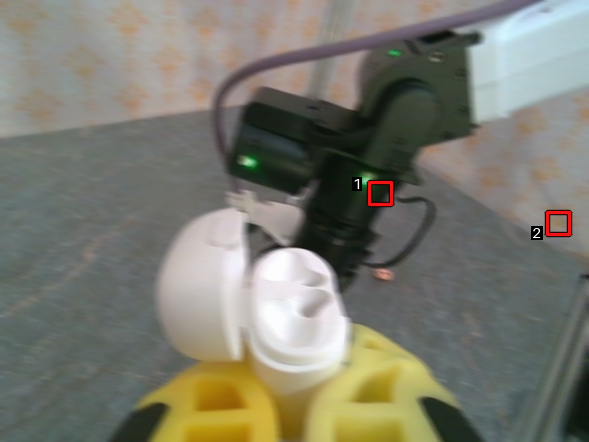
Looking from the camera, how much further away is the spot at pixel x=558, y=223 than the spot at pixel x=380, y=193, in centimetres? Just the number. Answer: 41.7
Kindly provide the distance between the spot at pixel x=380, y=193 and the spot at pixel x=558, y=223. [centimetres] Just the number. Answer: 60.9
